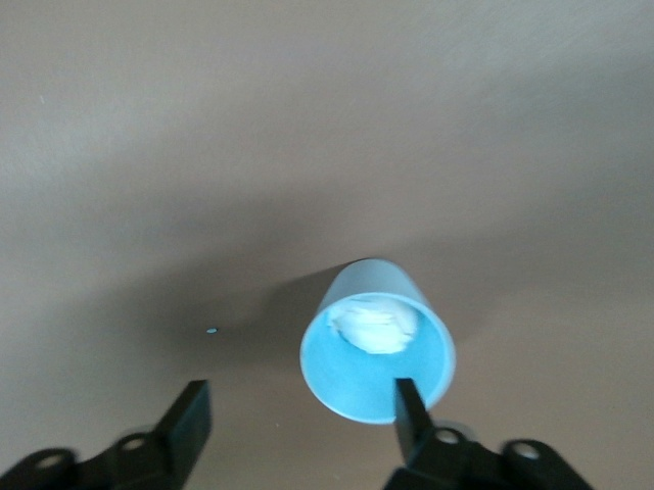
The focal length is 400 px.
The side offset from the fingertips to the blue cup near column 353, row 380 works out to 2.5 centimetres to the right.
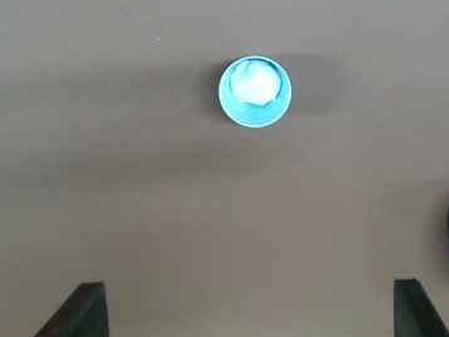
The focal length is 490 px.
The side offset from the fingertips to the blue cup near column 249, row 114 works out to 2.8 centimetres to the left.
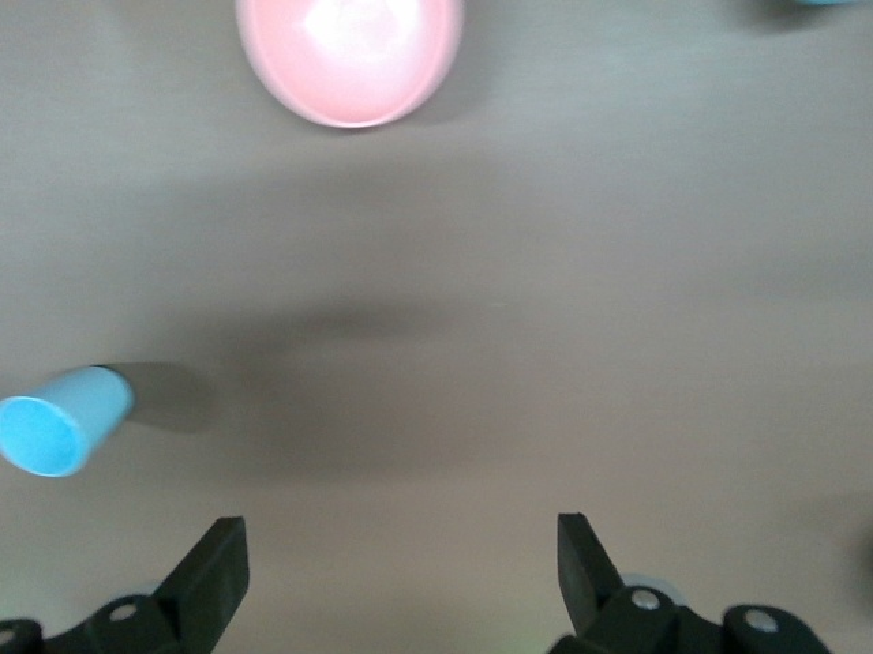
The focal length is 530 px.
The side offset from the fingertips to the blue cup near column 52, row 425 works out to 32.9 centimetres to the left.
